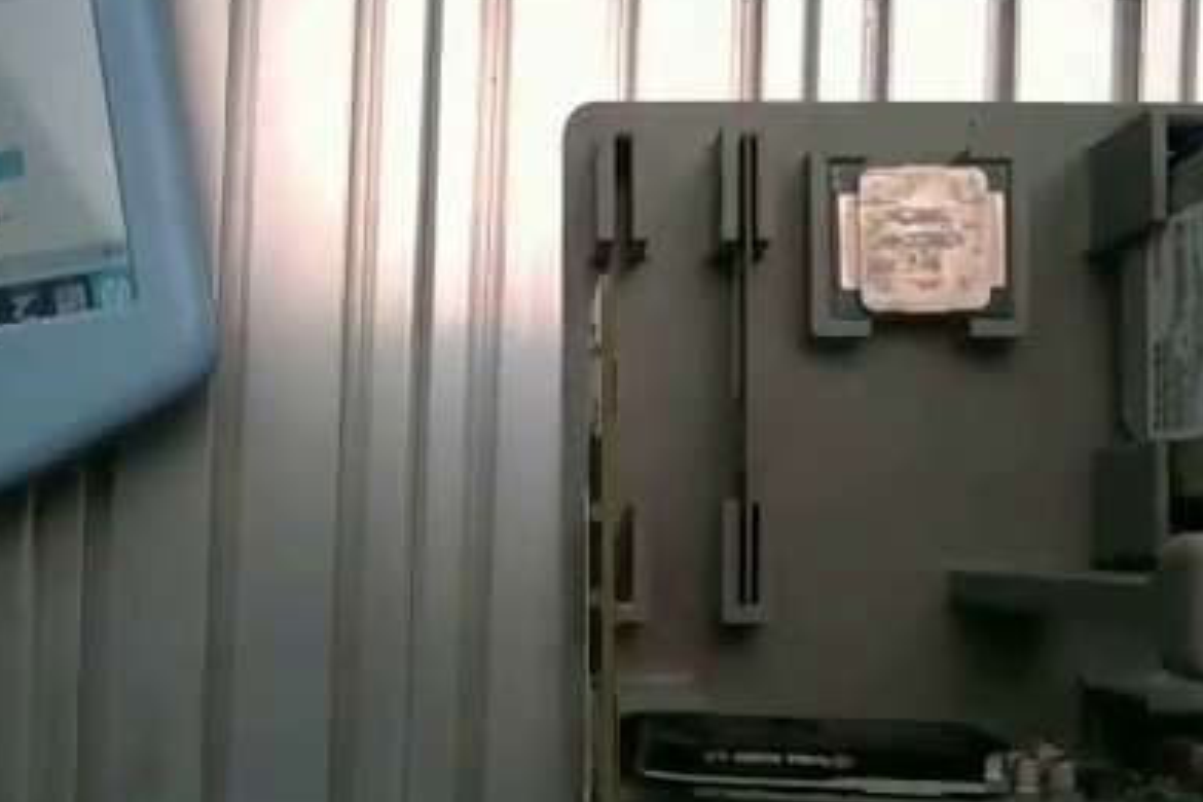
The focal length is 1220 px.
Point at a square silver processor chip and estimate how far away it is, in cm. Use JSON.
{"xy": [923, 229], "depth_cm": 35.7}
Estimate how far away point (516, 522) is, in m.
0.376
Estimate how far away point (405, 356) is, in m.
0.378
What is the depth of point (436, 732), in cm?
37.6
